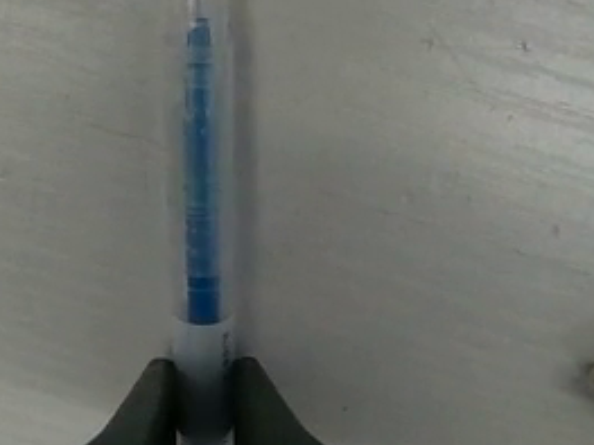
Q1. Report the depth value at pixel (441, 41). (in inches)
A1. 5

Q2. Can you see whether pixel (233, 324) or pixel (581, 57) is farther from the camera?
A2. pixel (233, 324)

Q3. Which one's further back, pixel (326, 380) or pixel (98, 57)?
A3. pixel (326, 380)

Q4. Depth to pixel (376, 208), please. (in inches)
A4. 5

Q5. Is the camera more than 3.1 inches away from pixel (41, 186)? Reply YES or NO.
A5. YES

